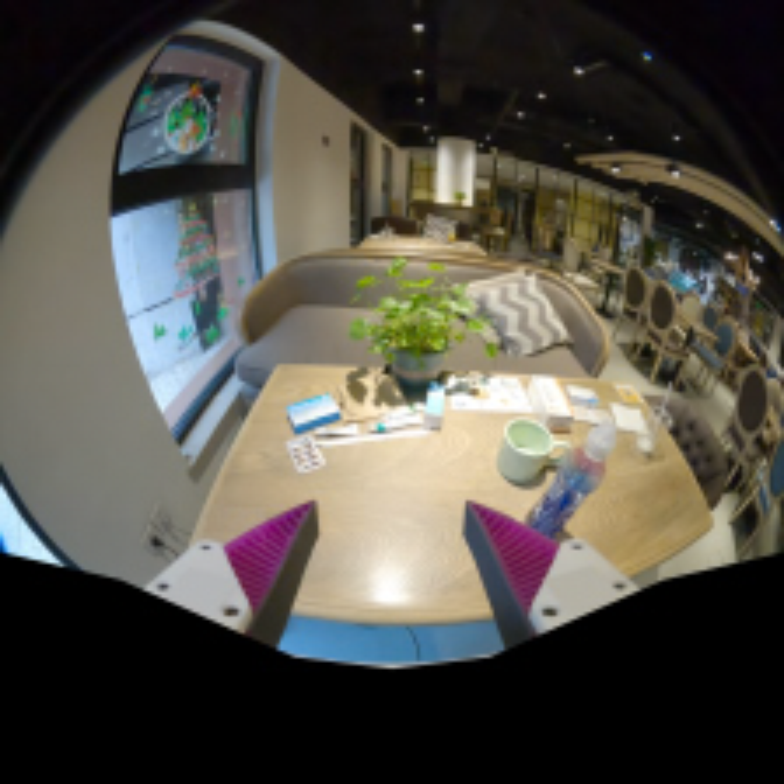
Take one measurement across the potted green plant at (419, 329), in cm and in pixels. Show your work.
Actual size ≈ 27.6 cm
Edge pixels: (392, 261), (436, 371)
Size in pixels = √((436 - 392)² + (371 - 261)²) = 118 px
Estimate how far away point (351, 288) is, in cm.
165.4
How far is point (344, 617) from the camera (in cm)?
33.0
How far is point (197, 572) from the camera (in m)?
0.070
